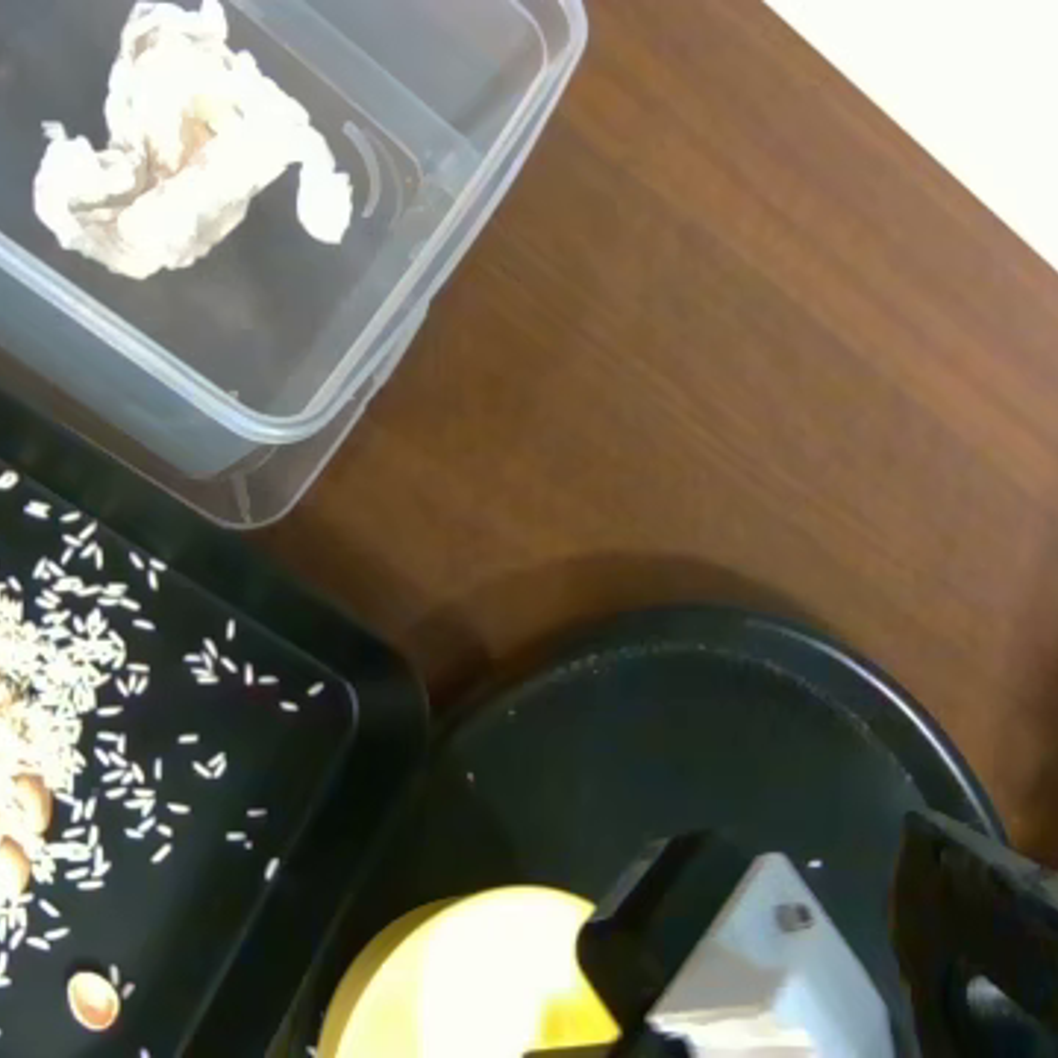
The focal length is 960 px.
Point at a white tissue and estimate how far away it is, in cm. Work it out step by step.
Location: (180, 148)
Edges: (77, 252), (278, 89)
Size in pixels = √((278 − 77)² + (252 − 89)²) = 259 px
Actual size ≈ 8.0 cm
Depth = focal length × actual size ÷ size in pixels = 960 × 8.0 ÷ 259 = 29.7 cm
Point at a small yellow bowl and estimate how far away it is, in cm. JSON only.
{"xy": [459, 971], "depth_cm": 29.0}
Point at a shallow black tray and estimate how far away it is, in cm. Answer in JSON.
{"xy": [283, 662], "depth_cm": 32.4}
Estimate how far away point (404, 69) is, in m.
0.360
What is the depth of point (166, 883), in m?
0.296
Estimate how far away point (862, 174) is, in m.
0.498
